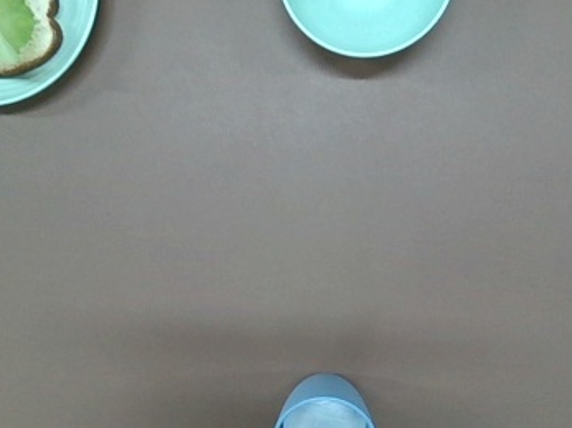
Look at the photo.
Depth reading at point column 404, row 158?
A: 211.2 cm B: 134.6 cm C: 54.7 cm D: 85.8 cm
=> C: 54.7 cm
is point column 48, row 181 closer than 100 cm to the camera
A: No B: Yes
=> B: Yes
need distance point column 404, row 158 to point column 450, row 91
A: 6.8 cm B: 2.0 cm C: 3.7 cm D: 12.6 cm
=> A: 6.8 cm
What's the straight distance from point column 506, row 255 over to point column 342, row 33?
A: 12.6 cm B: 23.4 cm C: 6.8 cm D: 3.6 cm
=> B: 23.4 cm
What is the depth value of point column 480, row 5?
A: 53.8 cm B: 29.4 cm
=> A: 53.8 cm
What's the distance from my viewpoint to point column 450, row 91?
A: 54.2 cm B: 97.7 cm
=> A: 54.2 cm
I'd like the distance from the camera to point column 506, row 255.
A: 54.5 cm B: 112.6 cm C: 26.4 cm
=> A: 54.5 cm
